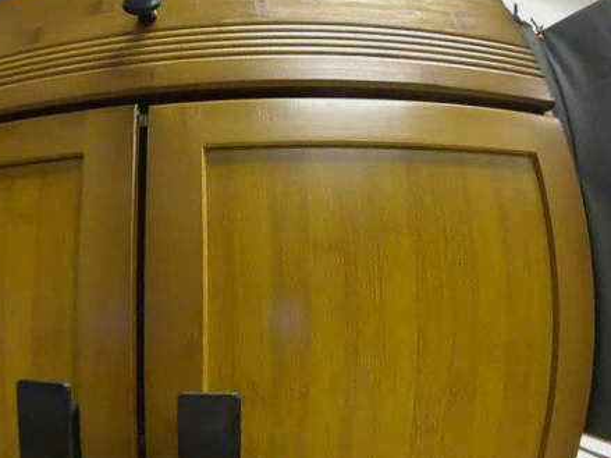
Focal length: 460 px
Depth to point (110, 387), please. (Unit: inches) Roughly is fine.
Approx. 9in
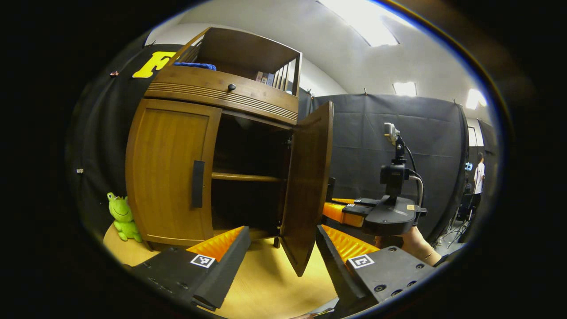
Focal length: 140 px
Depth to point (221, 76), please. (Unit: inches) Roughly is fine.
Approx. 15in
